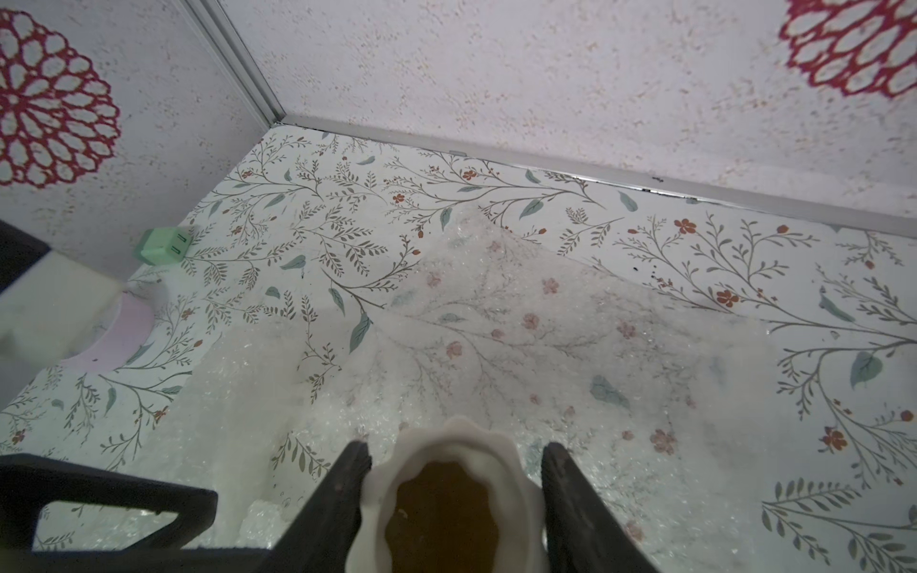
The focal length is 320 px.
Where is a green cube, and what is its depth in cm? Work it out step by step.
Position in the image: (164, 243)
Edges: (160, 227), (162, 264)
Apparent size = √((162 - 160)² + (264 - 227)²) = 37 px
Real size ≈ 4.5 cm
Depth = focal length × real size / apparent size = 320 × 4.5 / 37 = 38.9 cm
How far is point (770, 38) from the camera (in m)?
0.259
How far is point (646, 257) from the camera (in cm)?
30.9
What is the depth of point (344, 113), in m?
0.525
